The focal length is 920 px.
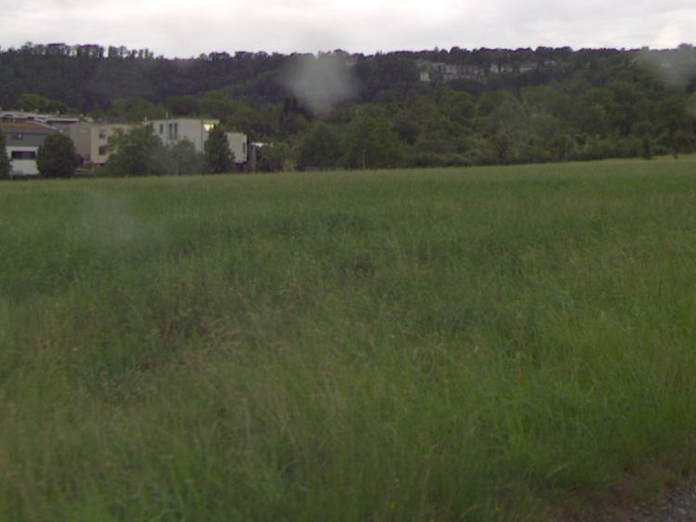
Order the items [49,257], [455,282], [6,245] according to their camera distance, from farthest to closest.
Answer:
1. [6,245]
2. [49,257]
3. [455,282]

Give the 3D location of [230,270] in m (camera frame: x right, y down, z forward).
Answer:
(-1.02, 0.08, 7.86)

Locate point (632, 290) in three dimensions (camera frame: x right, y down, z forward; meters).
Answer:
(2.21, 0.20, 7.68)

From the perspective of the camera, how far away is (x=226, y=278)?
7423 millimetres

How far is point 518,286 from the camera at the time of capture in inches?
306

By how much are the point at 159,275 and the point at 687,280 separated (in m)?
4.11

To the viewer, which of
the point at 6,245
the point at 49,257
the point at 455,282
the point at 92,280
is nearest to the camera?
the point at 92,280

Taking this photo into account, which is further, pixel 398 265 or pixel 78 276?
pixel 398 265

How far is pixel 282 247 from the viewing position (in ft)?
30.3

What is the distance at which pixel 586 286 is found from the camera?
25.2 ft

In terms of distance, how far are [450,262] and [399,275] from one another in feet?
1.47

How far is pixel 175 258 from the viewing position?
793cm

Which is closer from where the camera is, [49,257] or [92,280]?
[92,280]

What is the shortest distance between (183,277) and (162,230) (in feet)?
9.87

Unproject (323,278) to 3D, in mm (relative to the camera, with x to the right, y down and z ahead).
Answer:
(-225, 139, 7948)

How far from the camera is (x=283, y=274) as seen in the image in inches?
308

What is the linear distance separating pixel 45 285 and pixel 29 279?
162 mm

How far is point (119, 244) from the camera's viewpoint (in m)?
8.81

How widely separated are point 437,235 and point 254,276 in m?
2.86

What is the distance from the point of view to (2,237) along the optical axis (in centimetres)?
906

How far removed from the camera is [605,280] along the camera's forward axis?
7.98 meters

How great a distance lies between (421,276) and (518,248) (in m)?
1.48
